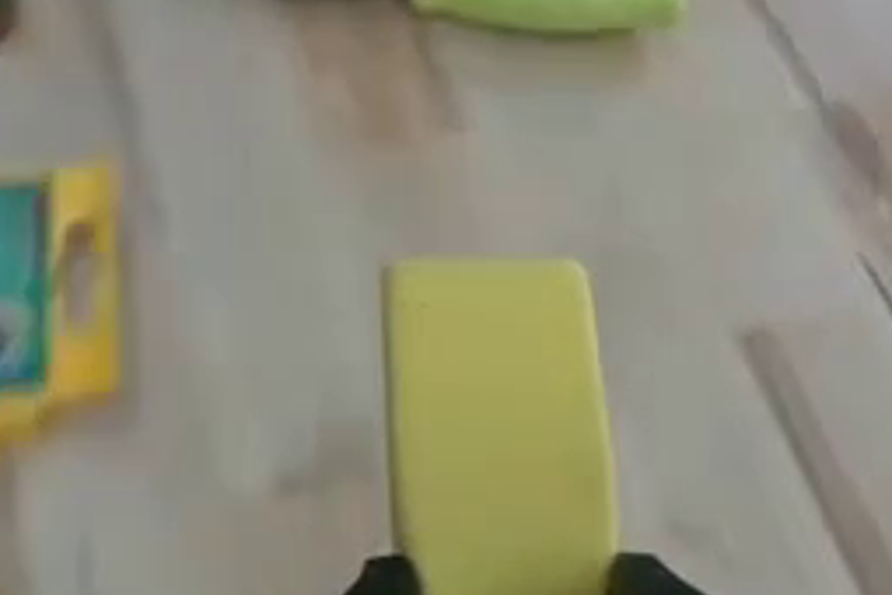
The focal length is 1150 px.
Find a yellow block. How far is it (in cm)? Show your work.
Pixel: (494, 561)
Opposite edges: (398, 528), (618, 522)
Size in the image = √((618 − 398)² + (528 − 522)²) = 220 px
Real size ≈ 2.2 cm
Distance = focal length × real size ÷ size in the image = 1150 × 2.2 ÷ 220 = 11.5 cm
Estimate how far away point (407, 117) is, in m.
0.32
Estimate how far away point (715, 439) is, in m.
0.28
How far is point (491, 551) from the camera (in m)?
0.11
